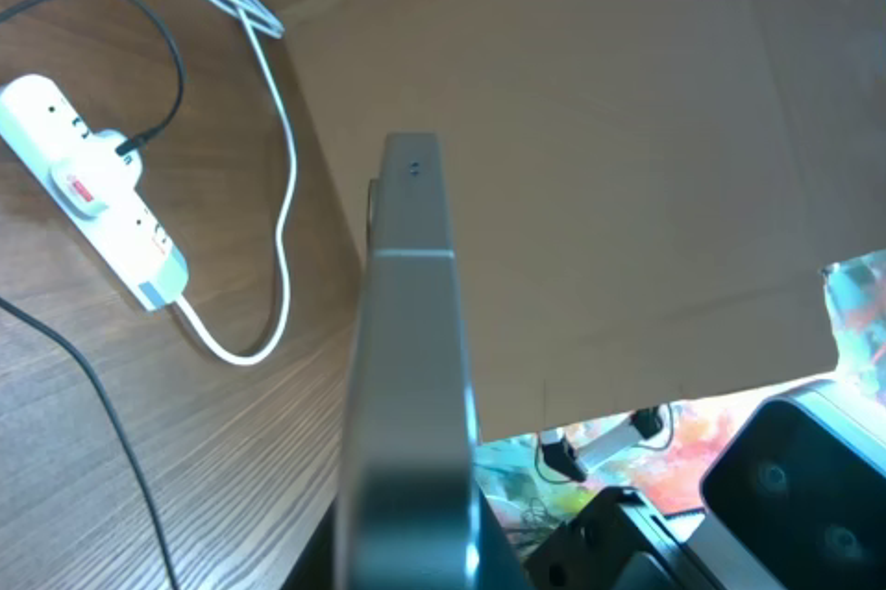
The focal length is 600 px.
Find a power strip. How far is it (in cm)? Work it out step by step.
Location: (28, 111)
Opposite edges: (16, 80), (186, 285)
Size in the image = sqrt((186 - 16)**2 + (285 - 80)**2) = 266 px
Actual size ~ 20.5 cm
Distance = focal length * actual size / size in the image = 600 * 20.5 / 266 = 46.2 cm
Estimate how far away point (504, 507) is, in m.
2.749
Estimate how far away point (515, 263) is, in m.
0.939
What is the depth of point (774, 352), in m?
0.895
